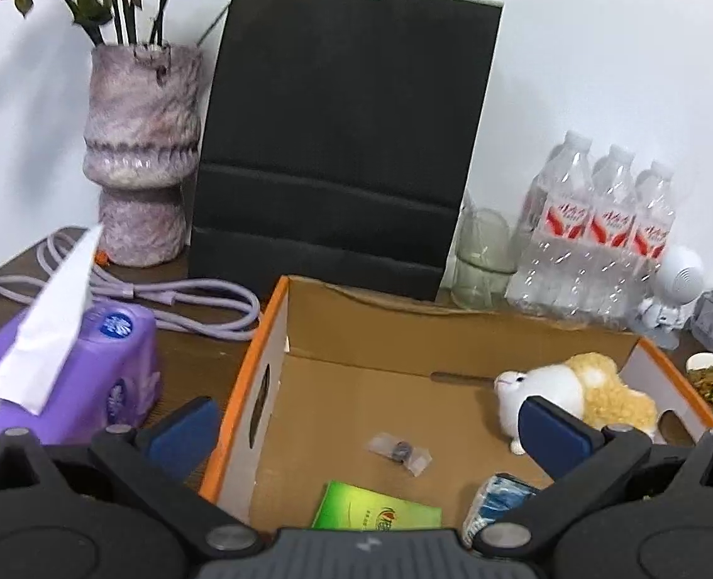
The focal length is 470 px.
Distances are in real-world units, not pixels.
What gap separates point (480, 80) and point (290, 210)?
216 millimetres

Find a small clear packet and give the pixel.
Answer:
(401, 452)

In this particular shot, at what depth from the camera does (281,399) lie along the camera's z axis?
34.0cm

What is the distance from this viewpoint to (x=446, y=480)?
29.1 centimetres

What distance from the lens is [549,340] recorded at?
381 millimetres

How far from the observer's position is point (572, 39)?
0.454 meters

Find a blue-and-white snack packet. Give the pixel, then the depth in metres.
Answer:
(498, 499), 0.243 metres

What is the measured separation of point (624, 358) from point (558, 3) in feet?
1.318

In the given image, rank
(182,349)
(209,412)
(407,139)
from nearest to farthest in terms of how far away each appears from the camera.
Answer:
(209,412), (182,349), (407,139)

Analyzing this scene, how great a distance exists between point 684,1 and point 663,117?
17.0cm

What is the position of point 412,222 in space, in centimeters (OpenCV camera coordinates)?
(5.3, -6.3, 44.3)

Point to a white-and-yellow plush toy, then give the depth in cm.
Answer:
(580, 392), 32.2 cm

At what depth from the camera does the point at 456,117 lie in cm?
40.0

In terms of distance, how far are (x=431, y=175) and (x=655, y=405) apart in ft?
0.954

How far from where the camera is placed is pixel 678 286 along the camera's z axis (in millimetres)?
506

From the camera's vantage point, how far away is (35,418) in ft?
0.585

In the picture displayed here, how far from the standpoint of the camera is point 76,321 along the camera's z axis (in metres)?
0.216

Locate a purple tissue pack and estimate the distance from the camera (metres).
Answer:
(58, 373), 0.204 metres

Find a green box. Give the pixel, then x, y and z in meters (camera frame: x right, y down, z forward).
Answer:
(376, 512), at (0.010, 0.124, 0.241)

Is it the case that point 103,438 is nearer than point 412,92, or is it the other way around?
point 103,438

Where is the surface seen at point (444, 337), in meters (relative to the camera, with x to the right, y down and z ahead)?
(0.072, 0.039, 0.381)

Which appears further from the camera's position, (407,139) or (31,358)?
(407,139)
